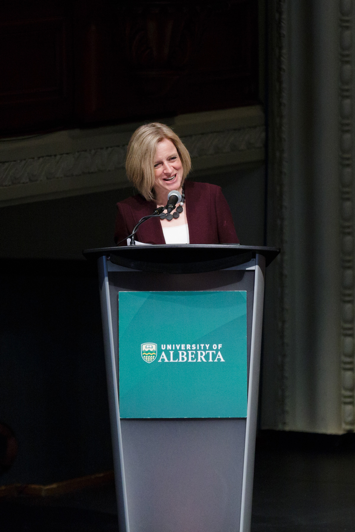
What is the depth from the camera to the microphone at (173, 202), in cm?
1161.2
